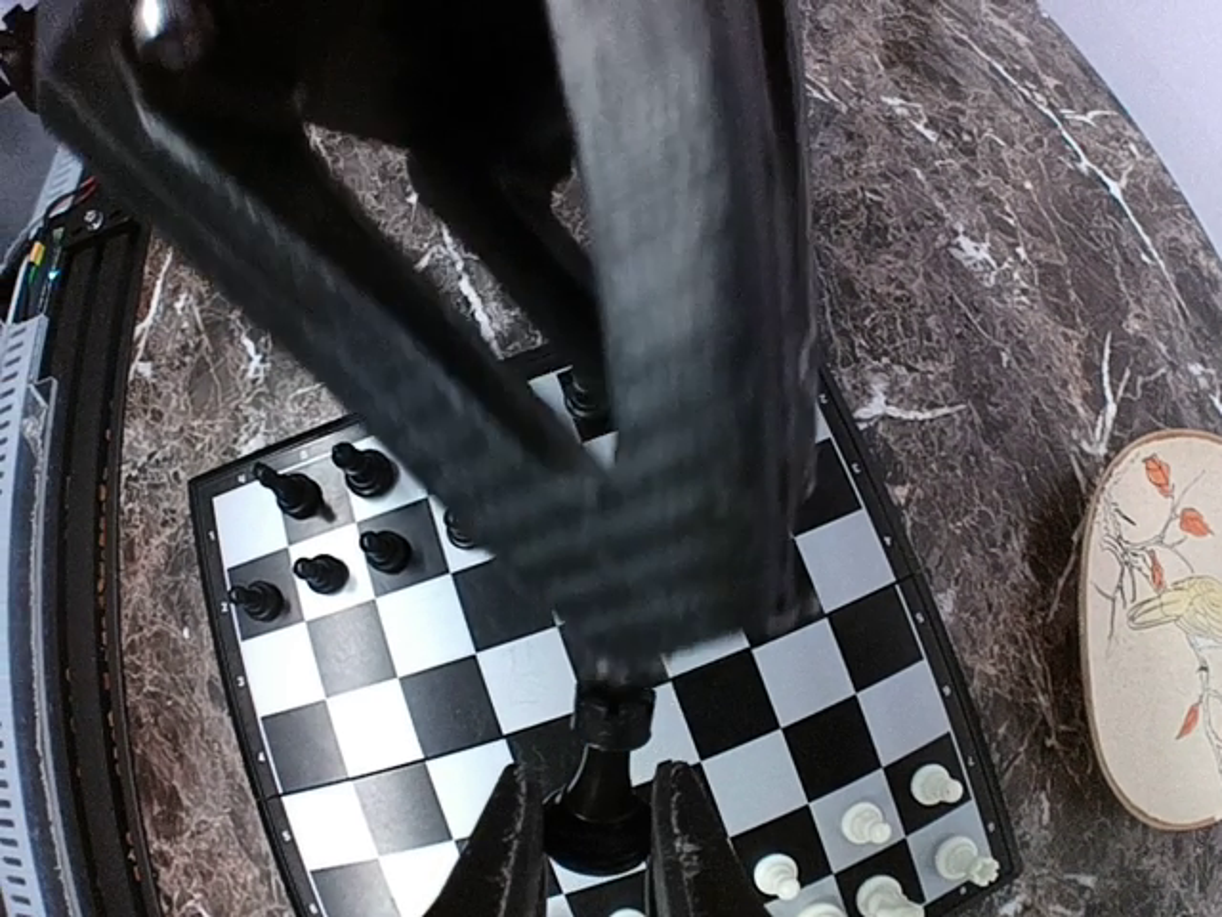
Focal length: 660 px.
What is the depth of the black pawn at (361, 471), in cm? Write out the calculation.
Real span ≈ 2.3 cm
Edge pixels: (336, 465), (394, 479)
Span in pixels = √((394 − 336)² + (479 − 465)²) = 60 px
Distance from the camera = focal length × real span ÷ span in pixels = 660 × 2.3 ÷ 60 = 25.3 cm
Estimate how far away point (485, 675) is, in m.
0.227
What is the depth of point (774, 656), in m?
0.226
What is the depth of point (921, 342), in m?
0.282
